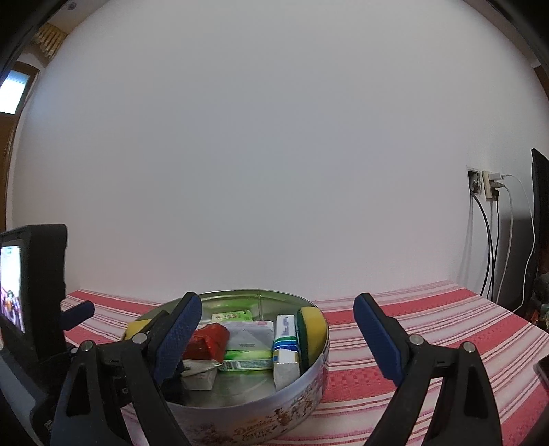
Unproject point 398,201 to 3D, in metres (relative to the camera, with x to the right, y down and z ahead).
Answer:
(0.223, -0.061, 0.335)

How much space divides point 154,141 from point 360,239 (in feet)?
1.525

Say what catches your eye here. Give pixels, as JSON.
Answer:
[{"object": "small screen", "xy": [31, 292]}]

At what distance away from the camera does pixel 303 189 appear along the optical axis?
353mm

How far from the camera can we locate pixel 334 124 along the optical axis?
0.324 meters

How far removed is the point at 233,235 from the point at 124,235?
0.946 feet

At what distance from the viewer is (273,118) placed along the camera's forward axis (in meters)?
0.335

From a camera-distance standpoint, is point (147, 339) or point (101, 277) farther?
point (101, 277)

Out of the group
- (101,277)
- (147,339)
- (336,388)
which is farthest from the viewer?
(101,277)

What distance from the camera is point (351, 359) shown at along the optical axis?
0.244 m

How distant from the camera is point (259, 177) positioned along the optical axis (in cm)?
35.9

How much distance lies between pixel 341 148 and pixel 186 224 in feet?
1.062

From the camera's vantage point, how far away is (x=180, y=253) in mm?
397

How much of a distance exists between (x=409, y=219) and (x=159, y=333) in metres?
0.406

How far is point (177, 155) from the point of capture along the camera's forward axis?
0.370m

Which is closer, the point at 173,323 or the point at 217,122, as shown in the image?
the point at 173,323

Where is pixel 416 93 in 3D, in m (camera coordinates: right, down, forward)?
(0.281, -0.283, 0.279)

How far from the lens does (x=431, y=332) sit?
0.255m
